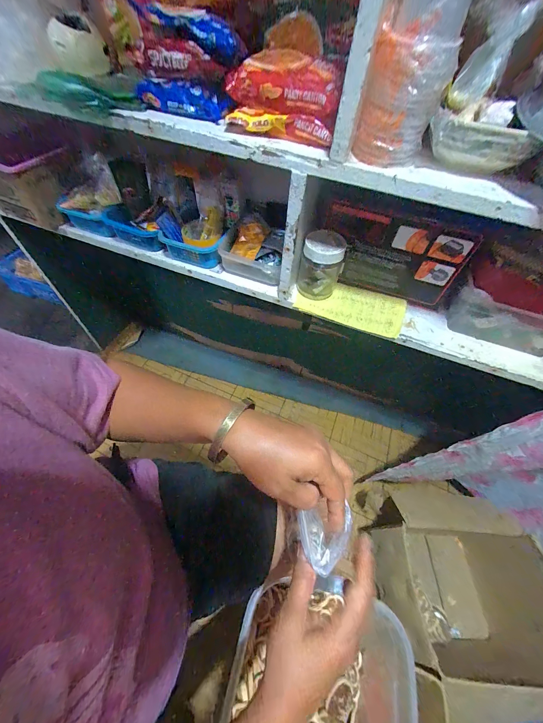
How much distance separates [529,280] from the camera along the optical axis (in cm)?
40.1

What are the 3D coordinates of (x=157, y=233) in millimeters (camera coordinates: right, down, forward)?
(-229, -258, 533)

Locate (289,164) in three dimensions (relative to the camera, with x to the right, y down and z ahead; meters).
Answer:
(0.023, -0.248, 0.335)

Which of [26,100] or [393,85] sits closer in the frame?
[393,85]

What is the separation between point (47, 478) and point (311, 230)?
1.499 feet

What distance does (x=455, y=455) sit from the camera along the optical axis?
0.55 metres

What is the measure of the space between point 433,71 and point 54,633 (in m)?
0.53

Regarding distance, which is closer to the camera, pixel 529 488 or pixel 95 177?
pixel 95 177

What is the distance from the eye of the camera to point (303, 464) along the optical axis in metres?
0.22

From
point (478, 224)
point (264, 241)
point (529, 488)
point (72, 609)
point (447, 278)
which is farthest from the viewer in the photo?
point (529, 488)

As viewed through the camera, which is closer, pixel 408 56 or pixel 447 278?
pixel 408 56

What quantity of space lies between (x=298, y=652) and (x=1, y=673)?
0.20 metres

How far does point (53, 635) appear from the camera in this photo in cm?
16.9

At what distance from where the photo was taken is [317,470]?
0.22 m

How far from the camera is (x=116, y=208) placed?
0.58m

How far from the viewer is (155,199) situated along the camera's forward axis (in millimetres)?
612

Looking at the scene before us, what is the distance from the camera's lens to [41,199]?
56.3cm

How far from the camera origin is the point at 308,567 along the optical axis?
0.26 meters

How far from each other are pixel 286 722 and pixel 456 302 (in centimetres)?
56.8

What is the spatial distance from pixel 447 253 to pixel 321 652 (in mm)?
527

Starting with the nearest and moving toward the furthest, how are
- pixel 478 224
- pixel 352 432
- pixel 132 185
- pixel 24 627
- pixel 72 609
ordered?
pixel 24 627 → pixel 72 609 → pixel 478 224 → pixel 132 185 → pixel 352 432

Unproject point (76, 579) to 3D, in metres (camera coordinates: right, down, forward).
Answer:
(-0.134, 0.151, 0.183)

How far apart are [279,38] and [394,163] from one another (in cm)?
21.4
